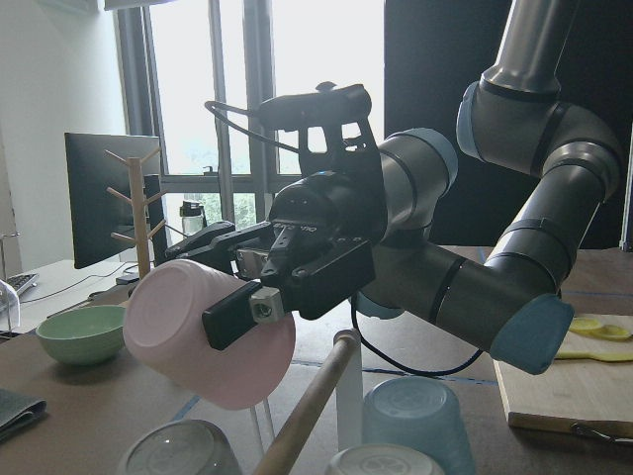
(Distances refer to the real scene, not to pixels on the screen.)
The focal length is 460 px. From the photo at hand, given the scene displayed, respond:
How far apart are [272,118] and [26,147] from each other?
2.45m

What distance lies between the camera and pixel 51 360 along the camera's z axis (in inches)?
27.34

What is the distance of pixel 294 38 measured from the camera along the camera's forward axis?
283.2 centimetres

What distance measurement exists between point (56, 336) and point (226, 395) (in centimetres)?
55.0

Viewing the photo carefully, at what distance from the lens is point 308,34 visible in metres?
2.81

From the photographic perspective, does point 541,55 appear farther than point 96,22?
No

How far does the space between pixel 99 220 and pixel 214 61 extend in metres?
0.65

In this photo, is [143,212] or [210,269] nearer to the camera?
[210,269]

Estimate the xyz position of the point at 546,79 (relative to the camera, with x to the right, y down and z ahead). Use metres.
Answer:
(0.303, -0.212, 0.607)

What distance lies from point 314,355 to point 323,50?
2498mm

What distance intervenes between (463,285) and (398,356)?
32.6 cm

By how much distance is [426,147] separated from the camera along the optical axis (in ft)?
1.29

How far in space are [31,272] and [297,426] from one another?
1.65m

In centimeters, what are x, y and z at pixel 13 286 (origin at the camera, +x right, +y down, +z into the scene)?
(-87.7, 13.4, 132.4)

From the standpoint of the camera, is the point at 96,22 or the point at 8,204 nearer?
the point at 8,204

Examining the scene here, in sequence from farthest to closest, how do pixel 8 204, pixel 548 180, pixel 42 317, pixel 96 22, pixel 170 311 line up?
pixel 96 22 → pixel 8 204 → pixel 42 317 → pixel 548 180 → pixel 170 311

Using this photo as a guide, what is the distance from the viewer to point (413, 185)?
0.37 m

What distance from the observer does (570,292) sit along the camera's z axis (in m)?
0.94

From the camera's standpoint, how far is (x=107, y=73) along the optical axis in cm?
283.8

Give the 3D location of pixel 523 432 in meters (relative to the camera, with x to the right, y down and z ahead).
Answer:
(0.221, 0.206, 0.491)

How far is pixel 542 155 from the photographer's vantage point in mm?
608

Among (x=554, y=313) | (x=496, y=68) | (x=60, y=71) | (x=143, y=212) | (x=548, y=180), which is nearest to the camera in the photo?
(x=554, y=313)

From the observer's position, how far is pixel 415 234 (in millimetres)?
400
